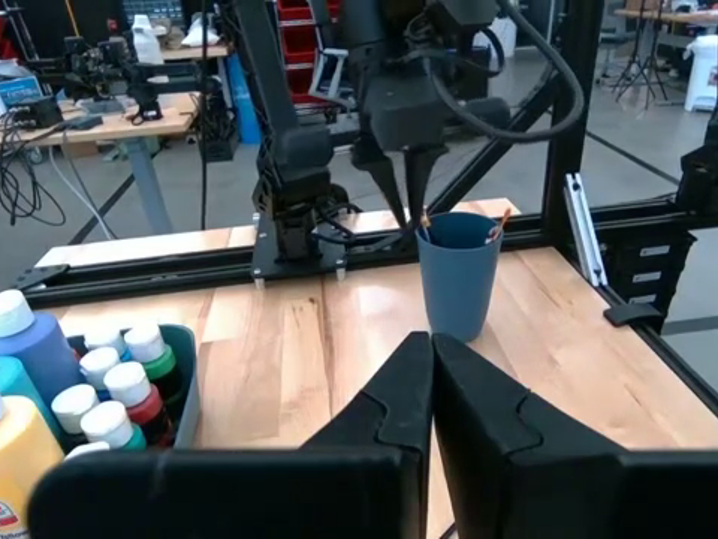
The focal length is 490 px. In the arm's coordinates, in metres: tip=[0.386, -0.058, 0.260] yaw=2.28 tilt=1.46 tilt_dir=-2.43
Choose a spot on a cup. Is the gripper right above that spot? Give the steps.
Cup: at (456, 285)
Where the gripper would land: below the image
Offset right in the image ≈ 0.049 m
Offset up in the image ≈ 0.330 m
Image right, in the arm's axes = (cos(yaw), sin(yaw)) = (cos(2.28), sin(2.28)) = (-0.651, 0.759)
Image up, in the arm's axes = (-sin(yaw), cos(yaw)) = (-0.759, -0.651)
Move = offset right × image right + offset up × image up = 0.049 × (-0.651, 0.759) + 0.330 × (-0.759, -0.651) = (-0.282, -0.178) m
New position = tip + move = (0.386, -0.058) + (-0.282, -0.178) = (0.104, -0.236) m
Distance to move = √((-0.282)² + (-0.178)²) = 0.333 m
Lined up (within 0.02 m)? 0.333 ≥ 0.02, so no
